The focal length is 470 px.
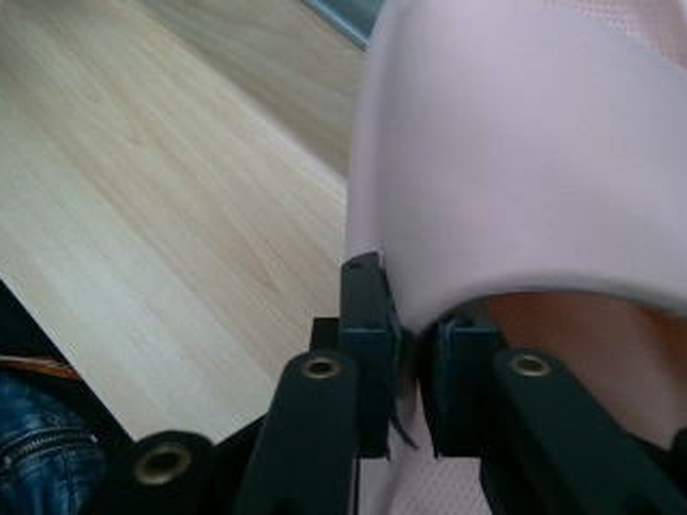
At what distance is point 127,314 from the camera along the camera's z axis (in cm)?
29.8

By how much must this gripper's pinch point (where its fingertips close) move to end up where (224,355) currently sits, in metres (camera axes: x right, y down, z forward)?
(-0.085, 0.053, 0.175)

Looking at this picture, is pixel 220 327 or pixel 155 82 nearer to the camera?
pixel 220 327

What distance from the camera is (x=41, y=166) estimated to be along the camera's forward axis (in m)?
0.331

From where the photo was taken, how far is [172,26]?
0.356 metres

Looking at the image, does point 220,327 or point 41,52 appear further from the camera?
point 41,52

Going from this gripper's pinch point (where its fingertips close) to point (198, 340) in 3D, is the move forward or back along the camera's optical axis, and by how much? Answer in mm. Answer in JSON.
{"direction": "forward", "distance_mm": 179}

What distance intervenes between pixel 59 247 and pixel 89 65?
0.142 meters

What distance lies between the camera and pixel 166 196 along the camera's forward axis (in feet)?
1.044

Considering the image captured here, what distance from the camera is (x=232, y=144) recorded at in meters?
0.326

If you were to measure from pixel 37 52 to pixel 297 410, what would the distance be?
1.348 ft

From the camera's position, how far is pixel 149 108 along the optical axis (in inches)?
13.29

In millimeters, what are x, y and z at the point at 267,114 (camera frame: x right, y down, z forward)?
(-53, -101, 330)

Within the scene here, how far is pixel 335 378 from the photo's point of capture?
6.6 centimetres

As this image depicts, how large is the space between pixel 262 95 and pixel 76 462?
274 mm

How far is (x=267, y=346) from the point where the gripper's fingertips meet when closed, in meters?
0.191

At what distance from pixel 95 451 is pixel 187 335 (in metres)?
0.105

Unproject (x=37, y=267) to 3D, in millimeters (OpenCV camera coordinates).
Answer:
(-199, 6, 310)

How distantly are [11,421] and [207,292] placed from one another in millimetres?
157

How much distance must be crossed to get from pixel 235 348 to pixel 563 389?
0.813ft

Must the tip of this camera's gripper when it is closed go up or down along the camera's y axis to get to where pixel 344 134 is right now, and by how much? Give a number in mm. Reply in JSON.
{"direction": "up", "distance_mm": 92}

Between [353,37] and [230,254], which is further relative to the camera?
[353,37]

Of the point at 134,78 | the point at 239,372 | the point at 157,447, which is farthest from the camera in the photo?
the point at 134,78

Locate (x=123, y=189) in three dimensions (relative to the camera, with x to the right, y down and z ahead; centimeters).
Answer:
(-14.9, -4.6, 32.2)

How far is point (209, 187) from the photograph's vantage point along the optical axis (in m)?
0.318

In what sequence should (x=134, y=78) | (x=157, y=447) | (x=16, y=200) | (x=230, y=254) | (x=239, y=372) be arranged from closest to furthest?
(x=157, y=447)
(x=239, y=372)
(x=230, y=254)
(x=16, y=200)
(x=134, y=78)

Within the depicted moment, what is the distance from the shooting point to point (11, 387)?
327mm
